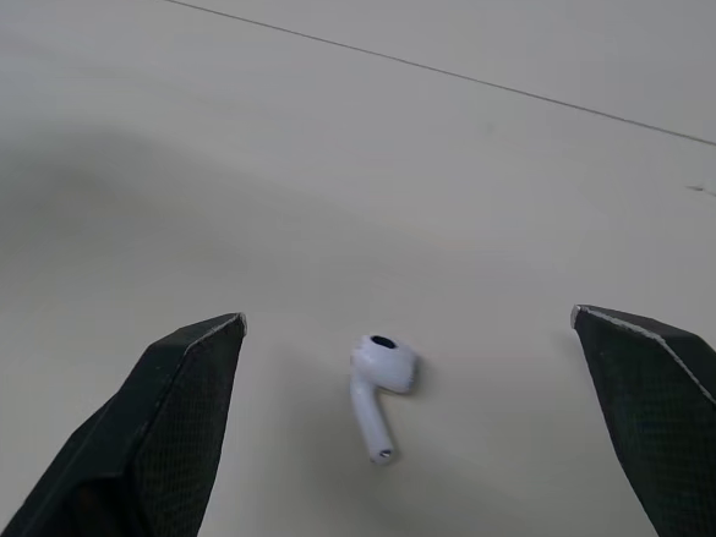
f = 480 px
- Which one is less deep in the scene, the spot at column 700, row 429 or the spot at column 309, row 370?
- the spot at column 700, row 429
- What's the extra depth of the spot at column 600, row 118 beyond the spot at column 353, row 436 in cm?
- about 7 centimetres
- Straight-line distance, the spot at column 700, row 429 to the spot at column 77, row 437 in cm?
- about 8 centimetres
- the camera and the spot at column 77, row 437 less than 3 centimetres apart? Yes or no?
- no
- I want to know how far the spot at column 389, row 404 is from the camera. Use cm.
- about 13 centimetres
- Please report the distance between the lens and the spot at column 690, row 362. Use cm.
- about 7 centimetres
